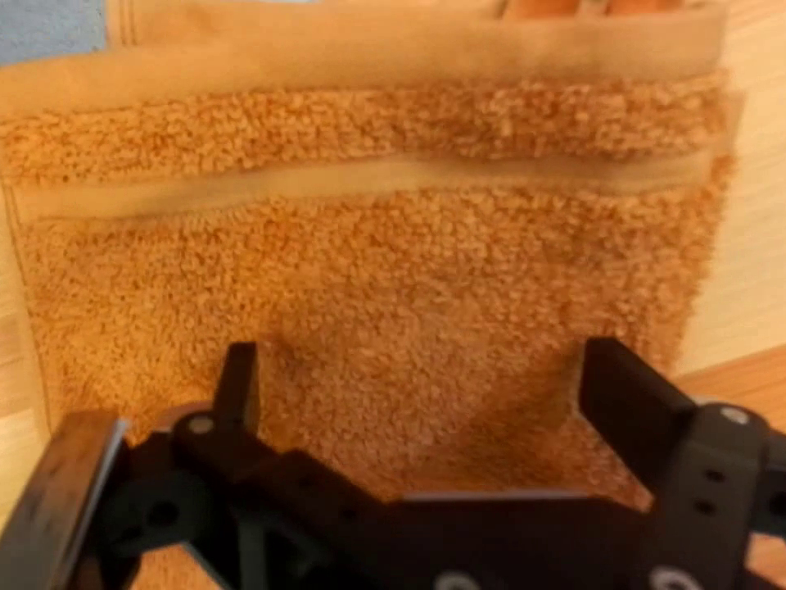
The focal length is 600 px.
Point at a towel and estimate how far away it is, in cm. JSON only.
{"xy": [374, 279], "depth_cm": 15.6}
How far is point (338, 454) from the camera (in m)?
0.174
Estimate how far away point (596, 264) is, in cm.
15.0
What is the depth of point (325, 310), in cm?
16.0
